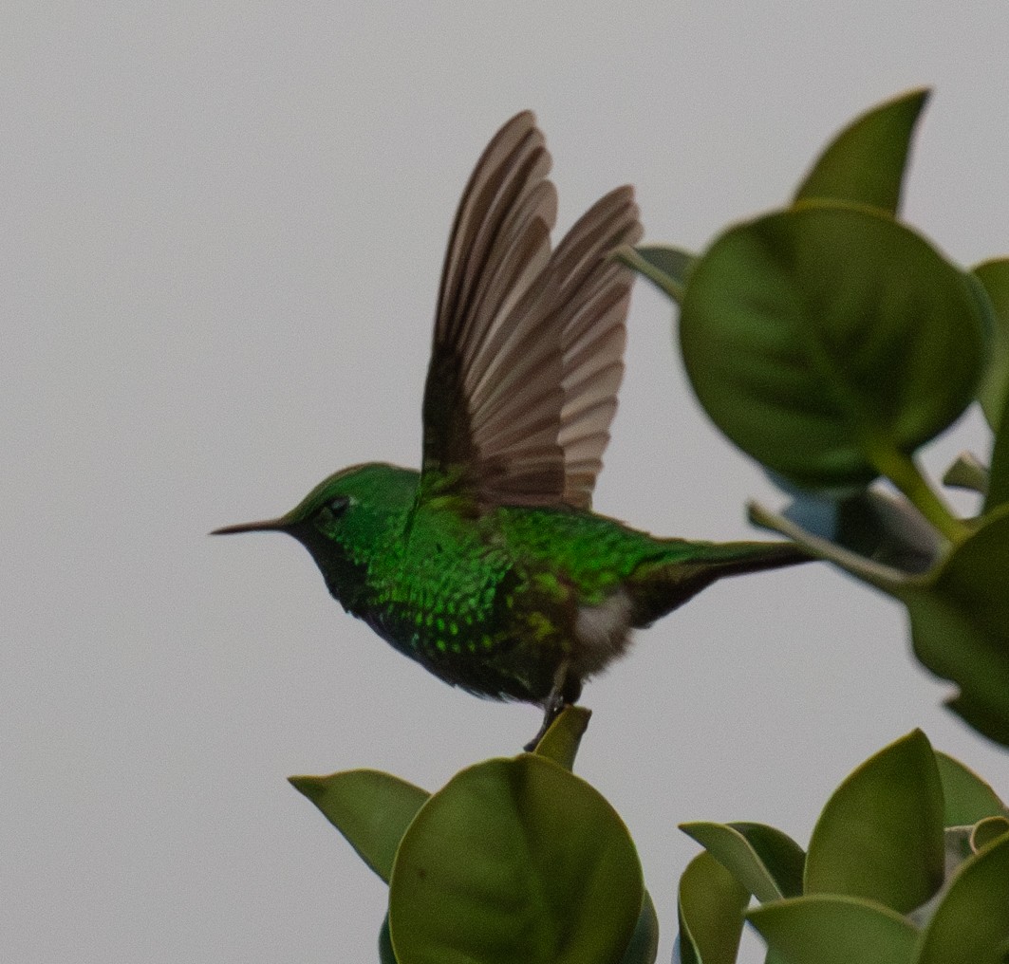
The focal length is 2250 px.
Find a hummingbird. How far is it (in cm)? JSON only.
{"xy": [511, 464], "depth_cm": 33.6}
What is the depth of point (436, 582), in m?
0.333
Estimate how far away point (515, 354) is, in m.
0.322
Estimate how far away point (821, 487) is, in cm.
20.4
